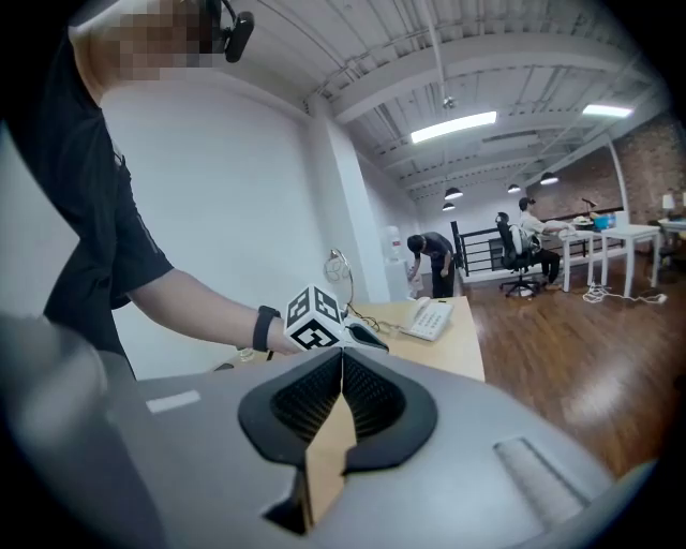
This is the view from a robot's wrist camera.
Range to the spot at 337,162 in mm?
roughly 1317 millimetres
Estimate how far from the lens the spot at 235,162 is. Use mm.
roughly 790 millimetres
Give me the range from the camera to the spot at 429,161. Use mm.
roughly 3512 millimetres
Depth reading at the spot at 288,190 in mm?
roughly 1143 millimetres
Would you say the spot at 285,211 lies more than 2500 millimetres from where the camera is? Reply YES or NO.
NO
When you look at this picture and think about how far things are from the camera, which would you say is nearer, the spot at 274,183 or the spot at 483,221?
the spot at 274,183
